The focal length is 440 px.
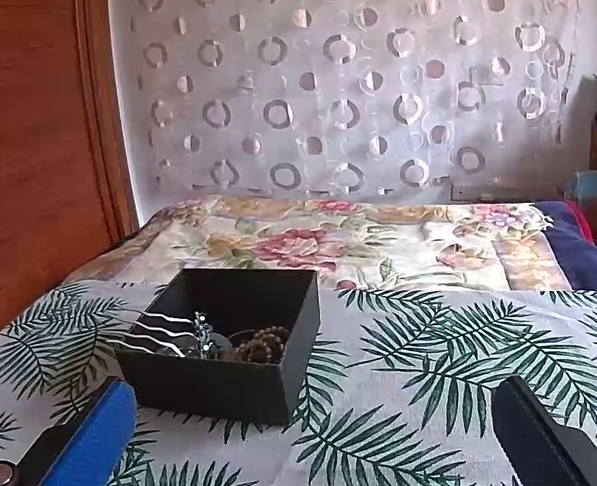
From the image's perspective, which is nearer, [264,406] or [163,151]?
[264,406]

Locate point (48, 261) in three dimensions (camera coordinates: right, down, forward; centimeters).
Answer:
(-72.3, 4.7, 112.7)

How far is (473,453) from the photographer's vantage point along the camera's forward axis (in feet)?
0.795

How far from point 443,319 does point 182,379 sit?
0.766ft

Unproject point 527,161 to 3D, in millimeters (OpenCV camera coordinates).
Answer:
(1126, -412, 1950)

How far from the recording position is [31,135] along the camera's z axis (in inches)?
41.03

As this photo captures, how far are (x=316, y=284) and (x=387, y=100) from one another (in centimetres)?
184.8

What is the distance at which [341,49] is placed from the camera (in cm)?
196.0

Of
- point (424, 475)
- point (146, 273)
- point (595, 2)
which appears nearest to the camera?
point (424, 475)

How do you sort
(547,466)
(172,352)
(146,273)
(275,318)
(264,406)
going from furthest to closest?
1. (146,273)
2. (275,318)
3. (172,352)
4. (264,406)
5. (547,466)

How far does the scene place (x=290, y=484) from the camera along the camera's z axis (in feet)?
0.793

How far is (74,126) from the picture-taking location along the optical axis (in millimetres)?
1228

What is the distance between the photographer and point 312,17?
1.923m

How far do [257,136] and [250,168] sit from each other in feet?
0.580

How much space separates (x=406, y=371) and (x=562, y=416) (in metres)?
0.127

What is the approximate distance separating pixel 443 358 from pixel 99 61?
1426 millimetres

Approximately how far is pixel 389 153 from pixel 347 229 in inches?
35.05

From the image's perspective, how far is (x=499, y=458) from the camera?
0.767 feet

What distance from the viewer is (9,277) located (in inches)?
38.15

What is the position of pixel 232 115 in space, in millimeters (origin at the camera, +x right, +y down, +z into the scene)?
(-341, -652, 2186)

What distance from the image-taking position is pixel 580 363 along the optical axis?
0.969 feet

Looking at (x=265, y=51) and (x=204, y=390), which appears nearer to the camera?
(x=204, y=390)

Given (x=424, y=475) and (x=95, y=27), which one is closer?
(x=424, y=475)
